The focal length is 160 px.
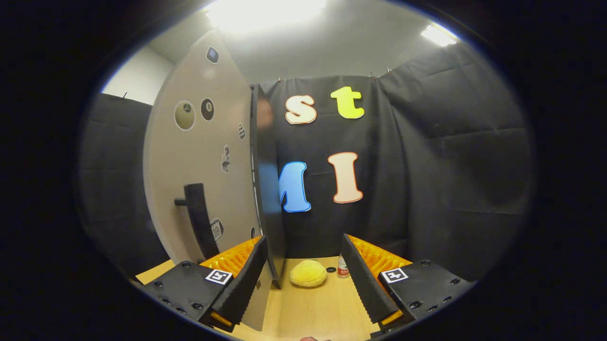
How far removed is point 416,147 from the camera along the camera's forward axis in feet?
1.922

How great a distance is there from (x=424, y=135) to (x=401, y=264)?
28.01 inches

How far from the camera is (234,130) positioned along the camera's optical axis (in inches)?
12.31

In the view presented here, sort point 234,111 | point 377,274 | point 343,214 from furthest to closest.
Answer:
1. point 343,214
2. point 234,111
3. point 377,274

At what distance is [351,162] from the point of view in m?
0.740

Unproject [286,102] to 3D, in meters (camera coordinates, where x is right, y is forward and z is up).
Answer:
(-0.118, 0.769, 0.474)

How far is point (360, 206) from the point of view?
73.9cm

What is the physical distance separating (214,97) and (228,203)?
0.242 m

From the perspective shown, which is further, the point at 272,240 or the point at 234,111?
the point at 272,240

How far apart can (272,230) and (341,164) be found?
18.55 inches

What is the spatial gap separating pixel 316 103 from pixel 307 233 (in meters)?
0.798

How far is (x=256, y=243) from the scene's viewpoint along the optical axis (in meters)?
0.126

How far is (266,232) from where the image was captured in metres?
0.438

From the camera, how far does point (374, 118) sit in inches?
28.41

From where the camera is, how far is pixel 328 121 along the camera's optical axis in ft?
2.474

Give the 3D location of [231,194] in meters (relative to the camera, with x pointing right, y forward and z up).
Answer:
(-0.157, 0.292, -0.042)

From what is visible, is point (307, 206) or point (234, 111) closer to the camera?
point (234, 111)

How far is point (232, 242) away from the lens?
0.849 ft

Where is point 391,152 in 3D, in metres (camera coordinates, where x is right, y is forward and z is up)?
(0.420, 0.690, 0.138)

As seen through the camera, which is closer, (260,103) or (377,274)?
(377,274)

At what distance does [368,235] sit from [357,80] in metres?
1.032

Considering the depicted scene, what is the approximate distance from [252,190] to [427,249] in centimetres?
82.4

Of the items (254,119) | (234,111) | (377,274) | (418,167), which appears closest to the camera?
(377,274)
